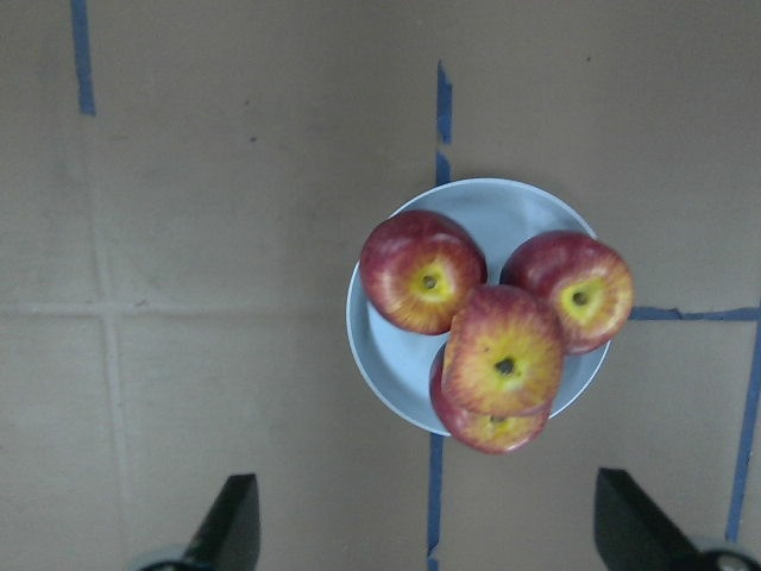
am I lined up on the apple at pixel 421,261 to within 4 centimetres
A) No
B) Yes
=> A
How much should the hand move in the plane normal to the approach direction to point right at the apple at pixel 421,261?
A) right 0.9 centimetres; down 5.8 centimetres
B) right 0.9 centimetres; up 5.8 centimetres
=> B
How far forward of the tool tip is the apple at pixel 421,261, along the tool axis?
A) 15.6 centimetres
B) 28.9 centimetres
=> A
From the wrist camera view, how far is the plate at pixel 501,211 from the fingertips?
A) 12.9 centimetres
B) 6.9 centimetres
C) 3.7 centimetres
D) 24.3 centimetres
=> D
